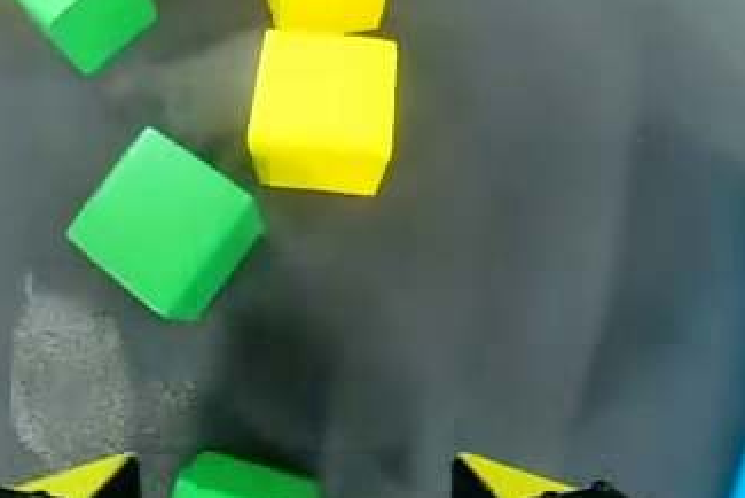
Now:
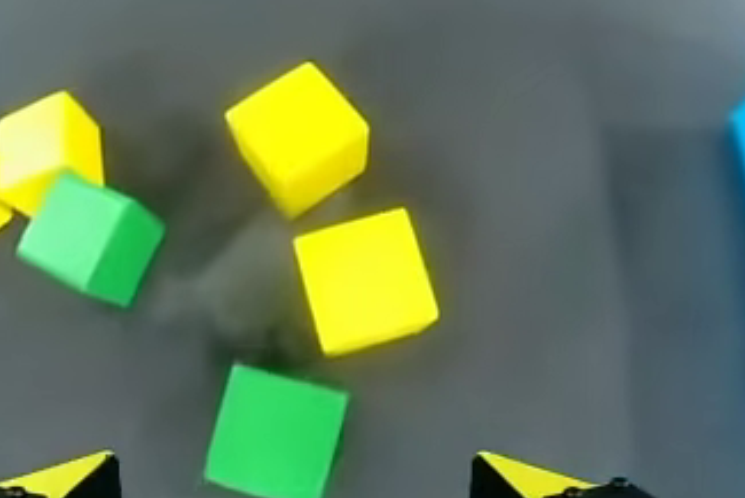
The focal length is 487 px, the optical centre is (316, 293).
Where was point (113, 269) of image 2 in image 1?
[86, 24]
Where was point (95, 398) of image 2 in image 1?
[16, 154]
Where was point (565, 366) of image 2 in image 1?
[513, 303]
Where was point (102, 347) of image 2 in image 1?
[45, 108]
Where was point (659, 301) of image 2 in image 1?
[638, 290]
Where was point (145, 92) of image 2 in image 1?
out of view
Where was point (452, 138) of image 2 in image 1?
[477, 37]
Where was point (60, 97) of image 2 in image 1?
out of view
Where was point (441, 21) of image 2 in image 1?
out of view
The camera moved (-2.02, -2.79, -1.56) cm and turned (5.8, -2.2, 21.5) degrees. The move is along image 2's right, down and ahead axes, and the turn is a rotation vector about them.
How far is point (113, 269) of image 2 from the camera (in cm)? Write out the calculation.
Match in image 1: (86, 24)
Lens distortion: too large to triangulate
Depth by eye ~ 13.1 cm
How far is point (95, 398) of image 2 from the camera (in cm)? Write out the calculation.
Match in image 1: (16, 154)
Lens distortion: too large to triangulate
Depth by eye ~ 14.1 cm
